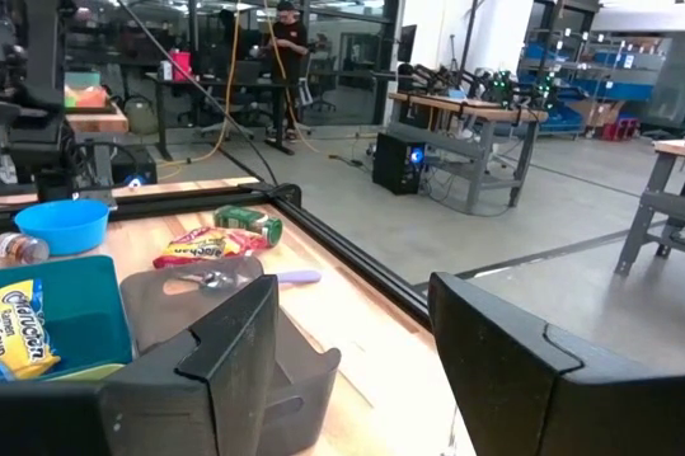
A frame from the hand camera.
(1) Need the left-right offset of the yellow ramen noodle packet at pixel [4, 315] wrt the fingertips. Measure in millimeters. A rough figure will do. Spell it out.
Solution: Left by two hundred ninety-four millimetres
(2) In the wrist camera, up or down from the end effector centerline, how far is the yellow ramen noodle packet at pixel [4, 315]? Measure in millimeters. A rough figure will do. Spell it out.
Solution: Down by one hundred forty-five millimetres
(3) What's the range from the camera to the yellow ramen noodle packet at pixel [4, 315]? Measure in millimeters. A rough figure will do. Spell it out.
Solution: Three hundred sixty-five millimetres
